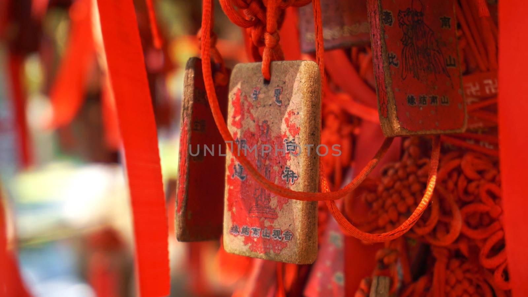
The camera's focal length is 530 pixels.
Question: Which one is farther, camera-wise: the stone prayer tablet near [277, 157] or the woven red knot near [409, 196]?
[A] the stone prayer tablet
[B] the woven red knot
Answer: [B] the woven red knot

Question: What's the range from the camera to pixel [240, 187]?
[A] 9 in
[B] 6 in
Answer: [A] 9 in

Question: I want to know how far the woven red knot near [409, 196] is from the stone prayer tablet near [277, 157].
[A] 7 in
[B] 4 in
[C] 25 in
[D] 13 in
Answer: [B] 4 in

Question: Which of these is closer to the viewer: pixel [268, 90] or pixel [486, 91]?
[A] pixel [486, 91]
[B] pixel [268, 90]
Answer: [B] pixel [268, 90]

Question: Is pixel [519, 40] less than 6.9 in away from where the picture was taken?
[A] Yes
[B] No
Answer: [B] No

